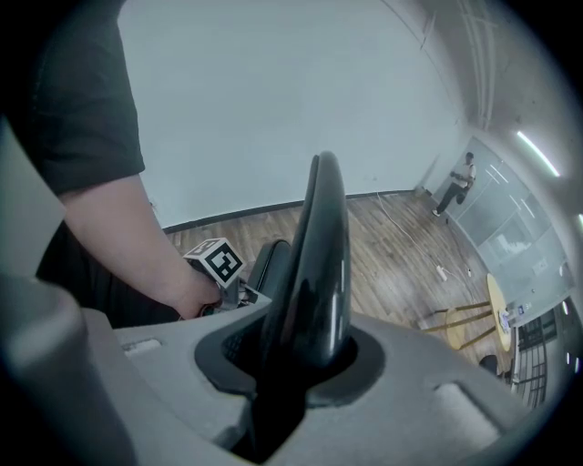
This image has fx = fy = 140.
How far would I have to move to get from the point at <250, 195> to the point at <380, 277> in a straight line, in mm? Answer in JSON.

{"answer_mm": 1351}

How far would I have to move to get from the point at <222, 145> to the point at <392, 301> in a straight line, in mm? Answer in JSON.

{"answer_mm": 1751}

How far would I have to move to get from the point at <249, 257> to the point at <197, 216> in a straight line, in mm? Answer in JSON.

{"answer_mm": 569}

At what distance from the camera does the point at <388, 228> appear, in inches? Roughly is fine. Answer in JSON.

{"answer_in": 61}

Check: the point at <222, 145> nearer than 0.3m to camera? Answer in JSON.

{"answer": false}

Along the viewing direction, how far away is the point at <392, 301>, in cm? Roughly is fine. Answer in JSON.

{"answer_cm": 97}

